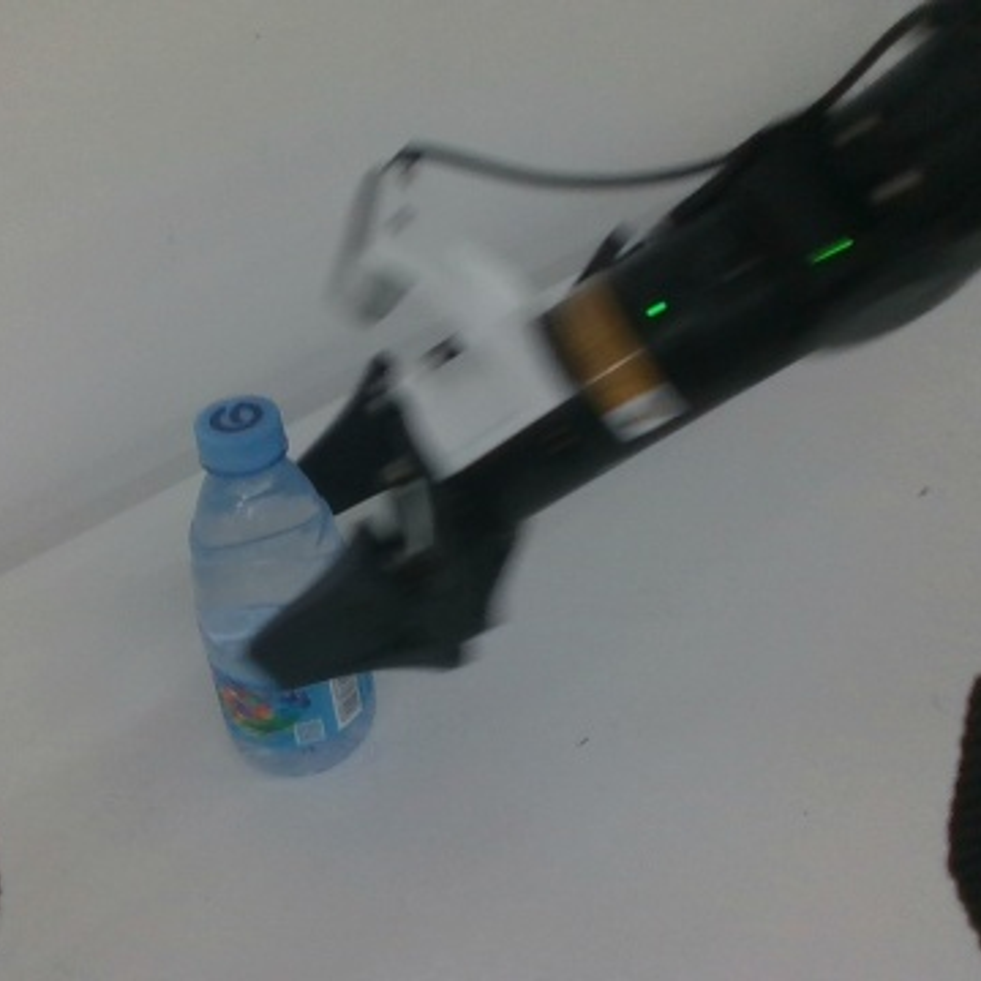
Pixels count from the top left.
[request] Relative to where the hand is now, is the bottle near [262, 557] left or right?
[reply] That's left.
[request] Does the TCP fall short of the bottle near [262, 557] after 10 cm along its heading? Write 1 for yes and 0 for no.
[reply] 1
